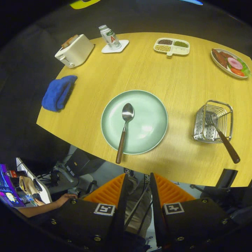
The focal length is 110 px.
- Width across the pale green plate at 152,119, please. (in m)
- I'd estimate 0.210 metres.
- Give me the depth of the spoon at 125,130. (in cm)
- Its depth is about 33.7 centimetres.
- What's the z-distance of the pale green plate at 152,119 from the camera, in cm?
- I'd say 34.1 centimetres.
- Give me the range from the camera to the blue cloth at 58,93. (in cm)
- The blue cloth at 58,93 sits about 38.9 centimetres away.
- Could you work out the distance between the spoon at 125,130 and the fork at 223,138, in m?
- Roughly 0.260 metres in a straight line.
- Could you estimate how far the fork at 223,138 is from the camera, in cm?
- Its depth is about 19.0 centimetres.
